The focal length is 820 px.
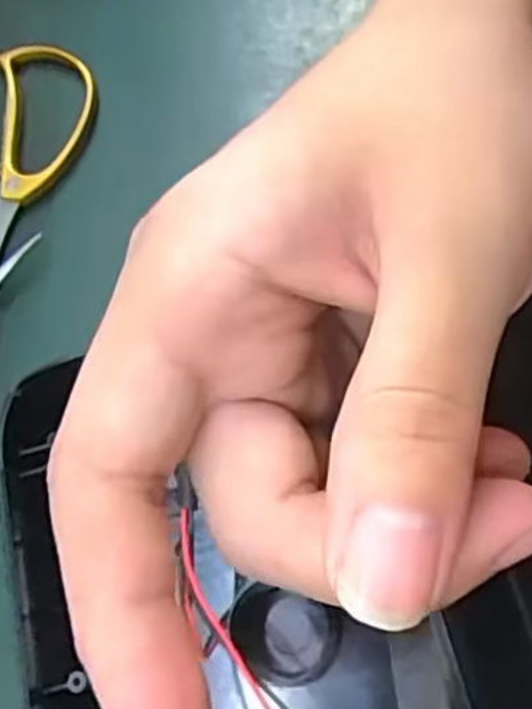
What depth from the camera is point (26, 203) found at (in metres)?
0.316

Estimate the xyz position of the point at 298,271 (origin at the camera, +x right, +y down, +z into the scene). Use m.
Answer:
(0.005, -0.013, 0.127)

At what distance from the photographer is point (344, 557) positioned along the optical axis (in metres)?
0.115

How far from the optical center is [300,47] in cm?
32.5

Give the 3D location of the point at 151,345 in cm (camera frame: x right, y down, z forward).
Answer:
(-1.7, -0.1, 12.3)

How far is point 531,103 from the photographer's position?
12.6 centimetres

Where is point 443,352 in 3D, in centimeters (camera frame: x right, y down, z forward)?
(2.5, 0.0, 11.5)

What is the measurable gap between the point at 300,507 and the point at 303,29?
0.827 ft

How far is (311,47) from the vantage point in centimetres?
32.5

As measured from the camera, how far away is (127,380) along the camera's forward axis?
0.402 feet

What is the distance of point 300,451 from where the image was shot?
136 mm

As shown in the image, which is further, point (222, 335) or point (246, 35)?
point (246, 35)

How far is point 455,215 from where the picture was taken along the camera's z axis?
0.115 meters

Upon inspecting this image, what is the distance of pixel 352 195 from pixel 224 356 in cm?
3.2

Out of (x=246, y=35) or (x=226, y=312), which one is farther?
(x=246, y=35)

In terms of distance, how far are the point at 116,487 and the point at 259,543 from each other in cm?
2.4

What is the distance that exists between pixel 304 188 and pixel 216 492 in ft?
0.163

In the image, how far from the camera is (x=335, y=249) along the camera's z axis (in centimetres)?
12.7

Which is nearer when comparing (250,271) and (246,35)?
(250,271)
